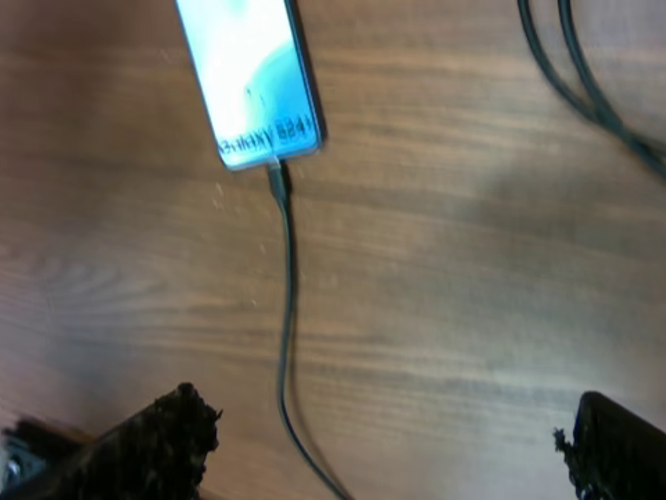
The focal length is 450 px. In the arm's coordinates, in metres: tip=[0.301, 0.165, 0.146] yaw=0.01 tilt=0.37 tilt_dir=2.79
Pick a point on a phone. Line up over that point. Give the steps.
Phone: pixel (242, 32)
Spot straight below the gripper: (500, 233)
Error right in the picture ≈ -0.147 m
Error up in the picture ≈ 0.102 m
Picture right, in the arm's axes = (cos(yaw), sin(yaw)) = (cos(0.01), sin(0.01)) = (1.000, 0.010)
Picture up, in the arm's axes = (-sin(yaw), cos(yaw)) = (-0.010, 1.000)
Move = error right × picture right + error up × picture up = -0.147 × (1.000, 0.010) + 0.102 × (-0.010, 1.000) = (-0.148, 0.101) m
New position = tip + move = (0.301, 0.165) + (-0.148, 0.101) = (0.153, 0.266) m
Distance to move = √((-0.148)² + 0.101²) = 0.179 m
Already lined up (within 0.02 m)? 0.179 ≥ 0.02, so no
